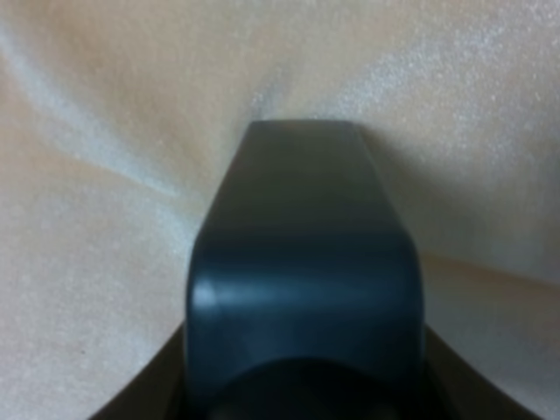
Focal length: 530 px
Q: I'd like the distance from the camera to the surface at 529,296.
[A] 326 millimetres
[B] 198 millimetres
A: B
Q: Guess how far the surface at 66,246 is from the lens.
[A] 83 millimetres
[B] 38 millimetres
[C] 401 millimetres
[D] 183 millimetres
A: D
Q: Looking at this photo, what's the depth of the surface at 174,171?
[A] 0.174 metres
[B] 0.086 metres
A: A
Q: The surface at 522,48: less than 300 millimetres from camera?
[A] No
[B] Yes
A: B
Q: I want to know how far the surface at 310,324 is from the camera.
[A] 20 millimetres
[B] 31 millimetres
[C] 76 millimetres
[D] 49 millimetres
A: C
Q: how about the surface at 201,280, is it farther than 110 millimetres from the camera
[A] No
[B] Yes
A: A
